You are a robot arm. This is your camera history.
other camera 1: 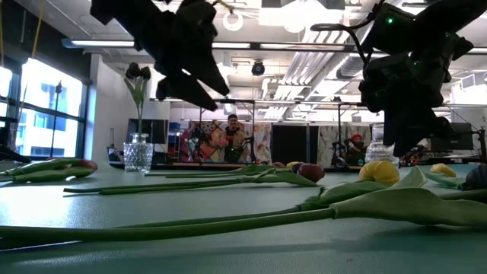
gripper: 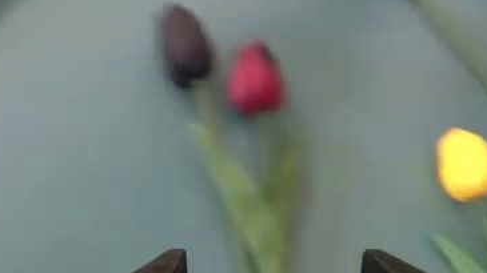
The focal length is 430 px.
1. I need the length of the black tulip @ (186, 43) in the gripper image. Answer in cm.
5.0
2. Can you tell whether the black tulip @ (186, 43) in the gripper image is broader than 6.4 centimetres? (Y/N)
N
